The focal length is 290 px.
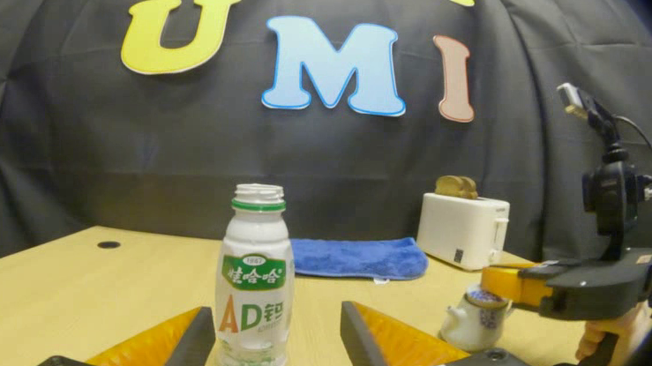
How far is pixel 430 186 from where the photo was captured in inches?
30.36

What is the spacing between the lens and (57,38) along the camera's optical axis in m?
0.498

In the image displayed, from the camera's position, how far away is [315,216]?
0.704 m

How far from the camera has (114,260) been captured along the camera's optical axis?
424mm

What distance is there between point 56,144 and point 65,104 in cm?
14.0

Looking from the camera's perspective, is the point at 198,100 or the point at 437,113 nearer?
the point at 198,100

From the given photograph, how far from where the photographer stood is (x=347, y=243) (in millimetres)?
636

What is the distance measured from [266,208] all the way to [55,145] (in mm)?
803

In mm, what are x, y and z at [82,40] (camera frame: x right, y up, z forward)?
(-736, 539, 528)

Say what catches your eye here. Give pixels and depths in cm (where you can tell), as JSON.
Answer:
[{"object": "water bottle", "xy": [255, 285]}, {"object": "table", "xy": [58, 305], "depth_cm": 21.5}, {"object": "teapot", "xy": [472, 317], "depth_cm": 24.0}]

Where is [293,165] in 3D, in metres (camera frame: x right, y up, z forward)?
(-0.079, 0.049, 0.682)

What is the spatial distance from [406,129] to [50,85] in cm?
109.9

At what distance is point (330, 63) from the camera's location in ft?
2.276

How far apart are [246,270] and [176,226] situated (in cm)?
55.8

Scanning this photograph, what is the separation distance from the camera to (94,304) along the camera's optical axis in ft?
0.835

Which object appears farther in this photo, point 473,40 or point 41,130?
point 473,40

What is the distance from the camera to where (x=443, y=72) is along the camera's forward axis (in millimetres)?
777
